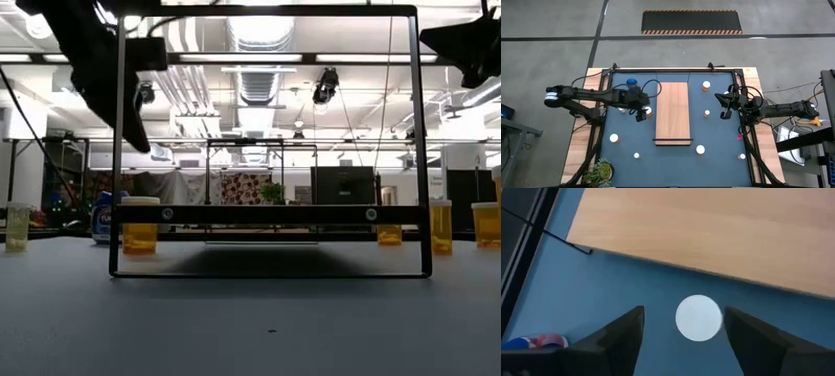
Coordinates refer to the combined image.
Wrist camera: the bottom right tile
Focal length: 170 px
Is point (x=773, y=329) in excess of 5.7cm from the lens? Yes
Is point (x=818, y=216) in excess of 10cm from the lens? Yes
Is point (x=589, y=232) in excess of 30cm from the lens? No
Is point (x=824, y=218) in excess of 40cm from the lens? No
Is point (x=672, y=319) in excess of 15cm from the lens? Yes
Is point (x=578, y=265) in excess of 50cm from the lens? No
